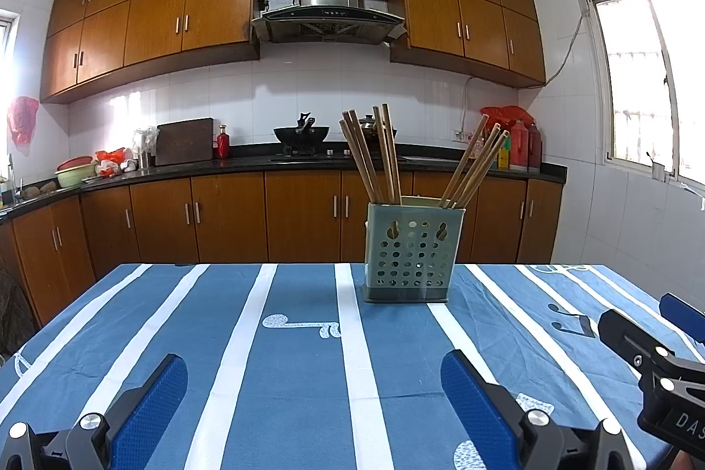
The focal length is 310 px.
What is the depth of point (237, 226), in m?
1.52
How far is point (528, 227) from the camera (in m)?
1.61
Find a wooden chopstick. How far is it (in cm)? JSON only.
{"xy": [344, 124], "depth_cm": 31.9}
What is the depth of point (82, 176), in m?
1.58
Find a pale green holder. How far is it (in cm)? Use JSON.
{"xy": [413, 238], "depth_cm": 39.2}
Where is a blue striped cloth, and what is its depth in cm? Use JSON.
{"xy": [314, 451], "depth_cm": 20.8}
